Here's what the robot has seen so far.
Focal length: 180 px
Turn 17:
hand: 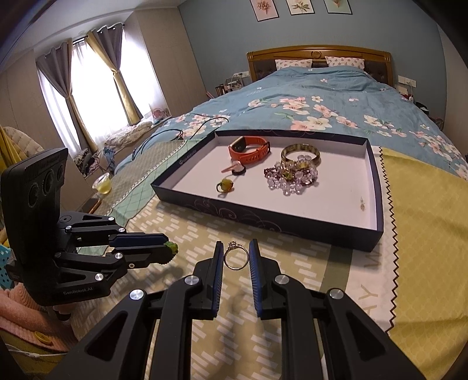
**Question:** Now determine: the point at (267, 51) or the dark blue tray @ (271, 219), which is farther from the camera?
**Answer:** point at (267, 51)

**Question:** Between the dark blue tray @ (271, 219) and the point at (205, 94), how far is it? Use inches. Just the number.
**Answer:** 121.2

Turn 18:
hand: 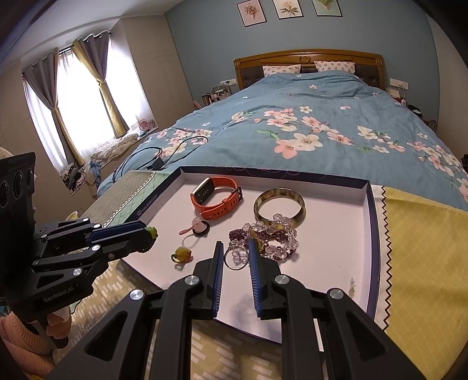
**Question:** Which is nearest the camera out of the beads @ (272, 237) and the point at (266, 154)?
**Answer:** beads @ (272, 237)

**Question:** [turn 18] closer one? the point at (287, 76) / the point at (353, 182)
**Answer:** point at (353, 182)

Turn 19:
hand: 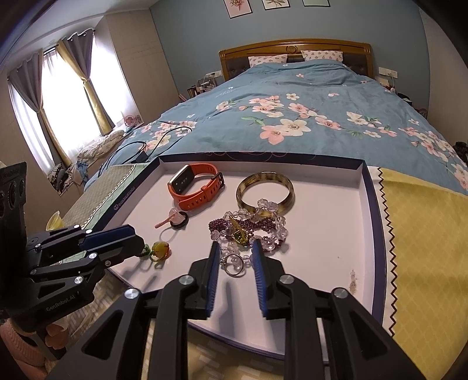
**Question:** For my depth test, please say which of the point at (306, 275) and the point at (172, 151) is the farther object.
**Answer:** point at (172, 151)

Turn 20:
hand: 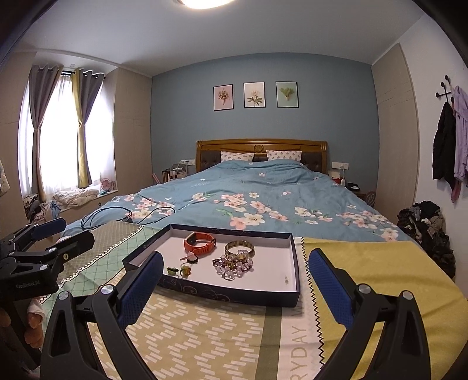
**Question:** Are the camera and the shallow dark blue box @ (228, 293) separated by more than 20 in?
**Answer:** Nope.

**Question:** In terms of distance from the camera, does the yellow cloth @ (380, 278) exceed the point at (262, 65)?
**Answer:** Nope.

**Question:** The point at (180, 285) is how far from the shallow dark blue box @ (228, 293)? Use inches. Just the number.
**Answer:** 2.9

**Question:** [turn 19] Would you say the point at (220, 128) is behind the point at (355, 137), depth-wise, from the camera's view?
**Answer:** Yep.

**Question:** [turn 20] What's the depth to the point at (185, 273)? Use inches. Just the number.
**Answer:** 11.3

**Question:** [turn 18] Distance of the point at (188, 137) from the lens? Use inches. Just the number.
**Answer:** 34.7

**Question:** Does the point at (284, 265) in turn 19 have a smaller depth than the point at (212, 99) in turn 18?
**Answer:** Yep.

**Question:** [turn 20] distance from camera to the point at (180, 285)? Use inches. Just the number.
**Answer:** 9.5

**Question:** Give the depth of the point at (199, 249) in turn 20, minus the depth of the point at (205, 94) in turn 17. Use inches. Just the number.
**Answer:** -88.0

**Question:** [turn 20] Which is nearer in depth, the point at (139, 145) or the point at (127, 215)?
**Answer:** point at (127, 215)

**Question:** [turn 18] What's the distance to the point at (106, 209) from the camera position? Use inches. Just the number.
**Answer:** 13.2

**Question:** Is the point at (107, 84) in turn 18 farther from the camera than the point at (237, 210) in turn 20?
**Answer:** Yep.

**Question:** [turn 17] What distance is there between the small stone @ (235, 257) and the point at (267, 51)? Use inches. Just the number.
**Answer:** 96.0

